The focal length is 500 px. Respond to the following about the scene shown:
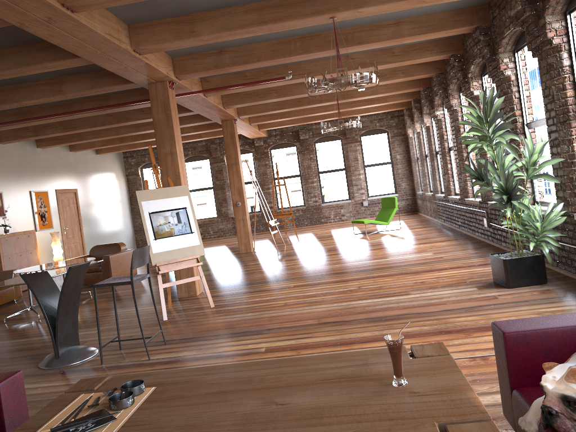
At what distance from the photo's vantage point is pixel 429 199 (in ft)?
43.7

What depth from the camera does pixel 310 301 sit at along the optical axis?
5.78 meters

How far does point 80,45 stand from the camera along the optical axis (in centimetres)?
512

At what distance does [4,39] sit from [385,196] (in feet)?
40.2

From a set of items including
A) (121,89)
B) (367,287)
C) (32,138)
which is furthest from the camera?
(32,138)

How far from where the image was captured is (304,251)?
10.4 m

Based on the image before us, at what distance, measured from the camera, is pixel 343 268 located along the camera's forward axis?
25.2 feet

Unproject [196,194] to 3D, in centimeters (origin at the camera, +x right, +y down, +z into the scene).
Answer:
(-308, 5, 1667)

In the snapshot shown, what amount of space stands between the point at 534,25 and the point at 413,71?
14.6 ft

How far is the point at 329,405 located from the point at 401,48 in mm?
7277

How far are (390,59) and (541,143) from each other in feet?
12.7

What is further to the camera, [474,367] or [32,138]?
[32,138]

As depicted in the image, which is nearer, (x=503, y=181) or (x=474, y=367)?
(x=474, y=367)

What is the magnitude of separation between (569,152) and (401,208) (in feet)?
35.6

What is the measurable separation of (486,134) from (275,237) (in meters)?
9.42

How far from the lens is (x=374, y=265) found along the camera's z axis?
758 centimetres

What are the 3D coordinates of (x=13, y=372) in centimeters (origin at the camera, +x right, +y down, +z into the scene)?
(-141, 92, 256)

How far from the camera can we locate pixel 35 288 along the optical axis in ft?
15.4

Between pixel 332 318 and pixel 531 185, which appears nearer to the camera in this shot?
pixel 332 318

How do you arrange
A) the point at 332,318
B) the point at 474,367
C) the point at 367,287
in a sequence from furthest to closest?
the point at 367,287 → the point at 332,318 → the point at 474,367

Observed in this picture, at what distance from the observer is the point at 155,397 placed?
6.79 ft

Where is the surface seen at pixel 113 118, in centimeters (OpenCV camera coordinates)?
(-357, -152, 1018)

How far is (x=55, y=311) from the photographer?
15.7 ft
